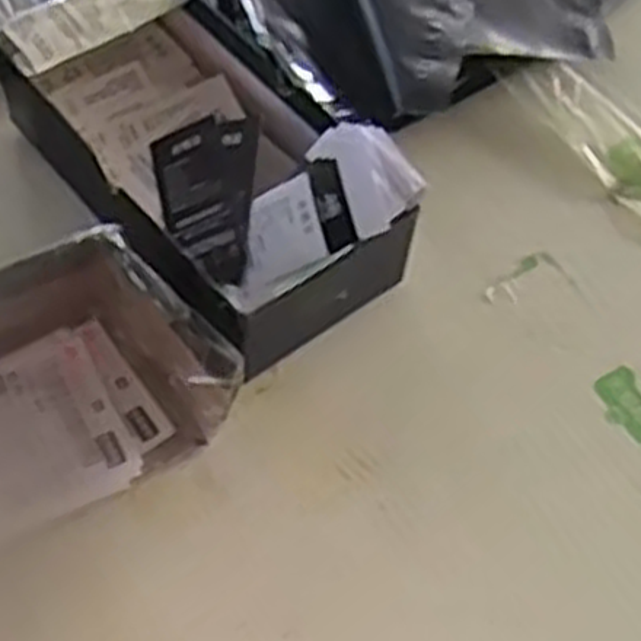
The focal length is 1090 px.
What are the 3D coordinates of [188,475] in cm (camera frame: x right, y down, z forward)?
(-6.1, 7.2, 49.4)

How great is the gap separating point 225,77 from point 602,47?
21.9 cm

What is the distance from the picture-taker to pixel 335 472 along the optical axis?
503 millimetres

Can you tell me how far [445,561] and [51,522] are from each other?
0.584ft

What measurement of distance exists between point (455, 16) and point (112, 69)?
18.7 centimetres

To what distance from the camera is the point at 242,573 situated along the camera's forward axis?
47.3 cm

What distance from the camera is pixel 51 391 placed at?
50.5 cm

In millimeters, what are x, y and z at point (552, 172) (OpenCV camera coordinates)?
(122, -77, 598)

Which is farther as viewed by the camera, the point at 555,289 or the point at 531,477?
the point at 555,289

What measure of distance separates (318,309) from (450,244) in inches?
3.49

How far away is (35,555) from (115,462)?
0.182 feet

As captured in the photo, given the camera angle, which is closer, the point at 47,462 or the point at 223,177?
the point at 47,462

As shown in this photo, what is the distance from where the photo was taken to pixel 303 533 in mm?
486

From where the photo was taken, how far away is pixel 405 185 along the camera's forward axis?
1.657 ft

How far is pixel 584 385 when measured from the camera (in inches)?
20.95

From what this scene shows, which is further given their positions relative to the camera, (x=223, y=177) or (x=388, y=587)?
(x=223, y=177)

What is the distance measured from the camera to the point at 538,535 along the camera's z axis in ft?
1.62

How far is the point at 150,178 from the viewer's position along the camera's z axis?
562 millimetres

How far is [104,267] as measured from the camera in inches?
20.07

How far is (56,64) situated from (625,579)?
38.2 cm

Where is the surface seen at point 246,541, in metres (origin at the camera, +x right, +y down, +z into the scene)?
(-0.033, 0.099, 0.481)
